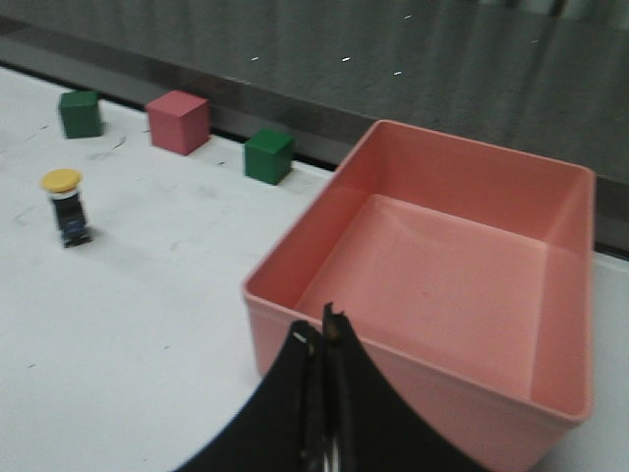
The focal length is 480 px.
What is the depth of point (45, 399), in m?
0.392
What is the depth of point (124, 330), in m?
0.447
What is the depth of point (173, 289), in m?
0.490
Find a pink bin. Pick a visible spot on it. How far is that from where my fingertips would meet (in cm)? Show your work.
Where the fingertips would meet: at (323, 357), depth ≈ 11.7 cm
Pink bin: at (432, 296), depth ≈ 49.4 cm
Forward = object depth − fingertip depth = 49.4 − 11.7 = 37.7 cm
Right of the fingertips ≈ 12.1 cm
Down from the fingertips ≈ 4.1 cm
Straight-line distance = √(forward² + right² + down²) = √(37.7² + 12.1² + 4.1²) = 39.8 cm
